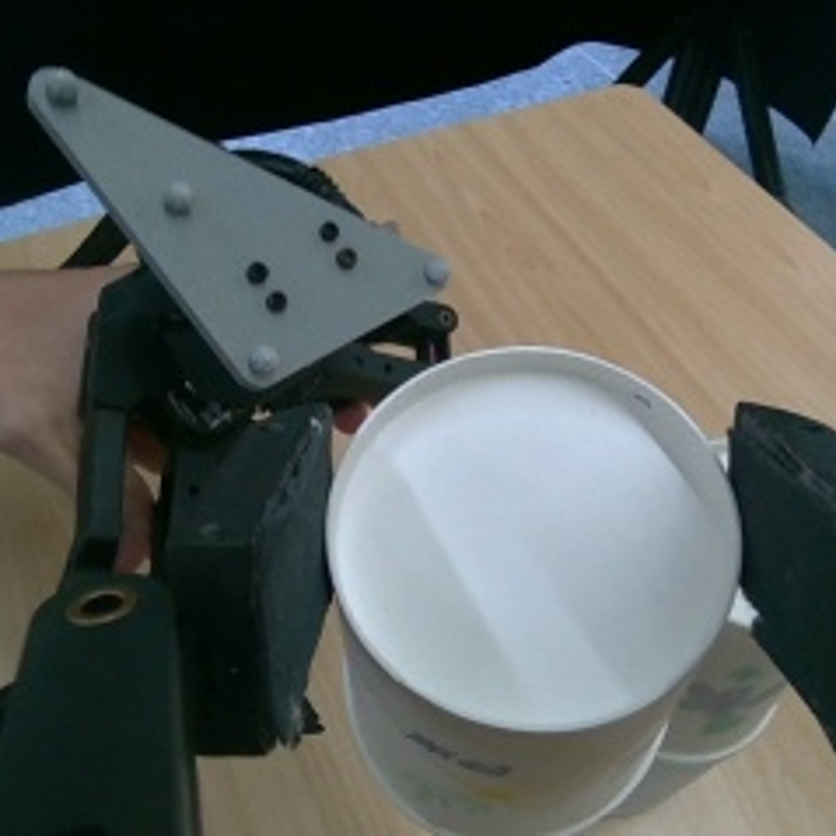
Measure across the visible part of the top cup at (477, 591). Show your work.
Real span ~ 4.6 cm
Endpoints: (337, 591), (736, 591)
Span in pixels = 736 - 337 = 399 px
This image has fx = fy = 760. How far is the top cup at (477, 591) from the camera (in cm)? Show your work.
Distance from the camera = focal length * real span / span in pixels = 760 * 4.6 / 399 = 8.8 cm
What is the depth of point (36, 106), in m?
0.14
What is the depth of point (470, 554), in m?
0.09
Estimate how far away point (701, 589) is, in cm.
8.9
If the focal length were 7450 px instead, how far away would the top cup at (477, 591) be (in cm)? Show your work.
Distance from the camera = focal length * real span / span in pixels = 7450 * 4.6 / 399 = 85.9 cm
